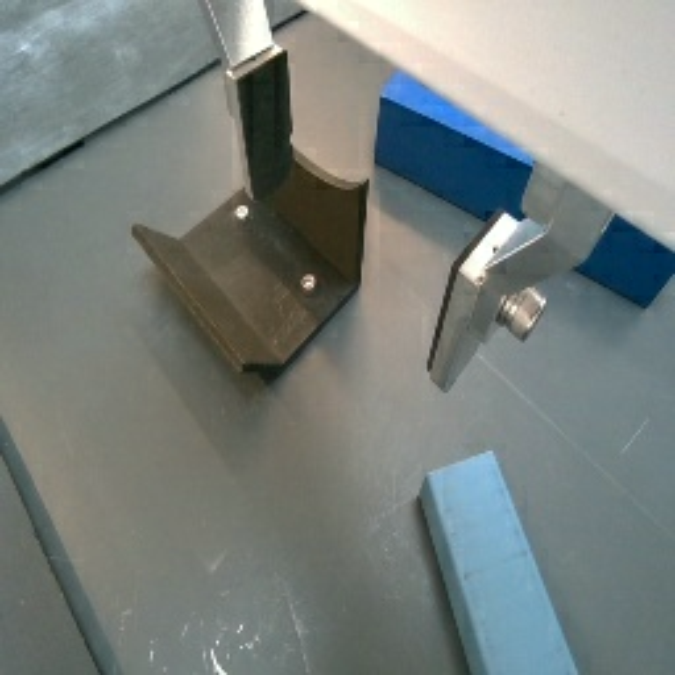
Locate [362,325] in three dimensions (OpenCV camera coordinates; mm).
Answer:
(23, -6, 292)

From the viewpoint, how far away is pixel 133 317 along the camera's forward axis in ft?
0.96

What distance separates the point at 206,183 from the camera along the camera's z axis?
0.35 meters

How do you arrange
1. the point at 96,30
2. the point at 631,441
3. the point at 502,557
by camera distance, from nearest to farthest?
the point at 502,557, the point at 631,441, the point at 96,30

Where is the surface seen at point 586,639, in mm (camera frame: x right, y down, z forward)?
(131, 116, 208)

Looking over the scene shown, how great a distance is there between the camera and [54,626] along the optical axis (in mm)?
195

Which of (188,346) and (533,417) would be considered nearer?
(533,417)

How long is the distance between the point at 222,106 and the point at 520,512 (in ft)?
1.20

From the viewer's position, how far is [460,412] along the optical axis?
263mm

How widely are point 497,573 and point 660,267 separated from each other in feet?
0.68

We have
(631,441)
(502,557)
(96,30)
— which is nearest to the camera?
(502,557)

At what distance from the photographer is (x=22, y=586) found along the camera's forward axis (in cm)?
19.8

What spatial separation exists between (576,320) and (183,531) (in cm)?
28.4

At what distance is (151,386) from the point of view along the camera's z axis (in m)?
0.27

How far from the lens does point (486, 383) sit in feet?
0.89

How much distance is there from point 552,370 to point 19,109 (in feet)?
1.48

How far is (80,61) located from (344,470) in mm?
361

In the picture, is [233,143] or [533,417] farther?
[233,143]

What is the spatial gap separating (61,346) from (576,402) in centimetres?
34.7

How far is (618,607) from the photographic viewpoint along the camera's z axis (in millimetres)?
215

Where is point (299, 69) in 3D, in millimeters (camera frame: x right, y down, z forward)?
(-32, -211, 430)

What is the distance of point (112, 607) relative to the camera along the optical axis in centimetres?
21.3

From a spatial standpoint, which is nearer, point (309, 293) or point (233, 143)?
point (309, 293)
